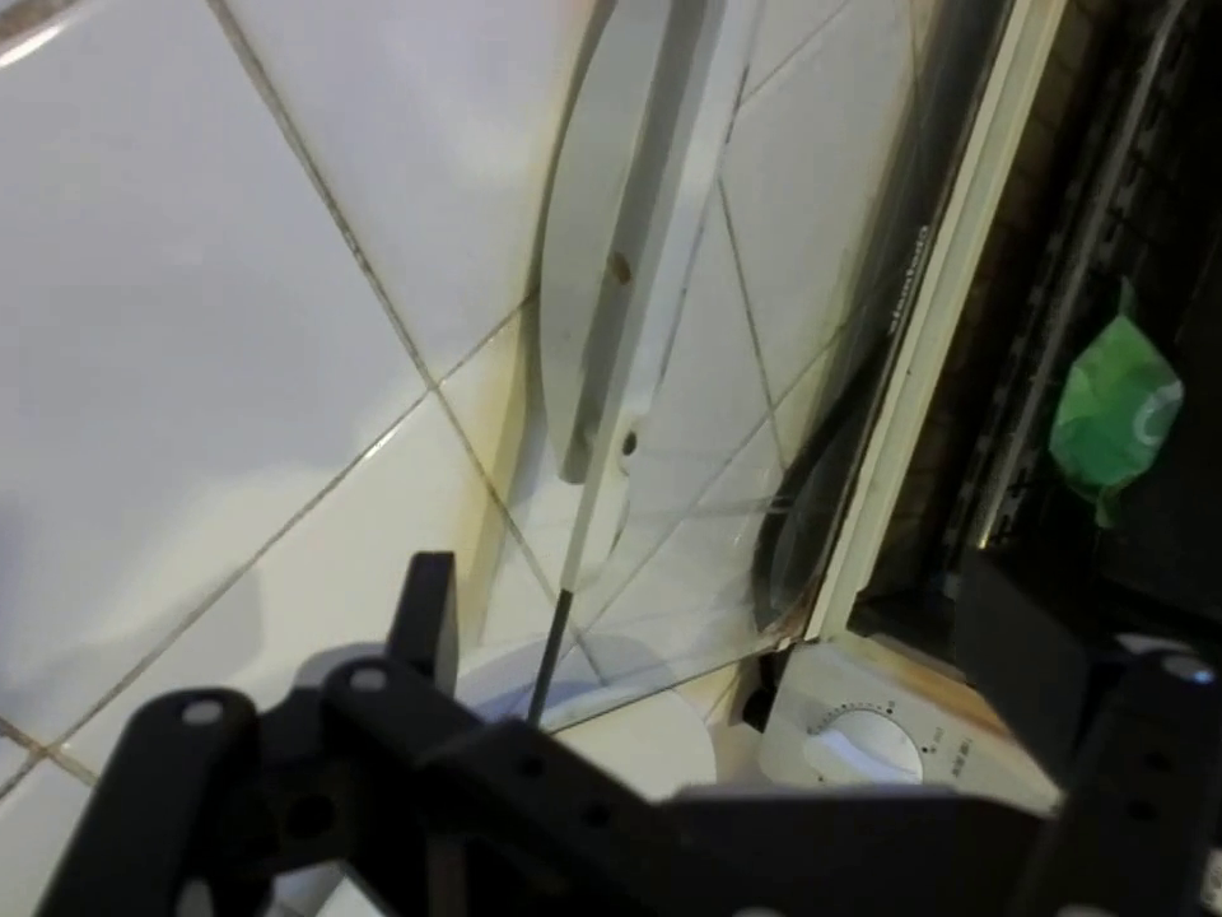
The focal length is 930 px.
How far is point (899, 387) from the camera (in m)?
0.35
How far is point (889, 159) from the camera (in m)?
0.34
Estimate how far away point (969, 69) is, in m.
0.36
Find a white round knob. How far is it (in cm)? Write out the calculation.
Position in the image: (859, 753)
Opposite edges: (802, 747), (917, 747)
Apparent size = 917 - 802 = 115 px
Real size ≈ 4.0 cm
Distance = focal length · real size / apparent size = 930 · 4.0 / 115 = 32.3 cm
